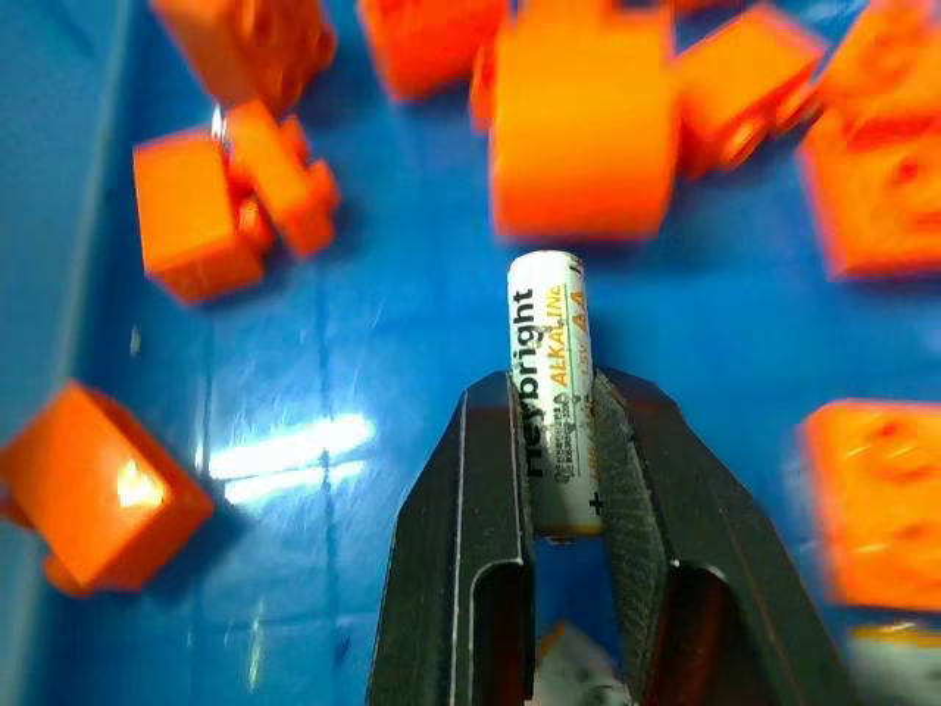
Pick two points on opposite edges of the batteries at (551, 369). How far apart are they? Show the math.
Actual span: about 4.8 cm
Opposite edges: (542, 252), (565, 538)
Span in pixels = sqrt((565 - 542)^2 + (538 - 252)^2) = 287 px
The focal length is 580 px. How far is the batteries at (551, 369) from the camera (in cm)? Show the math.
Depth = focal length * actual span / span in pixels = 580 * 4.8 / 287 = 9.7 cm
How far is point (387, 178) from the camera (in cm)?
13.6
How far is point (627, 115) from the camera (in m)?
0.10
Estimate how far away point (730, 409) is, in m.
0.11
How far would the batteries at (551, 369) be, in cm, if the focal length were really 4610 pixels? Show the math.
Depth = focal length * actual span / span in pixels = 4610 * 4.8 / 287 = 77.1 cm
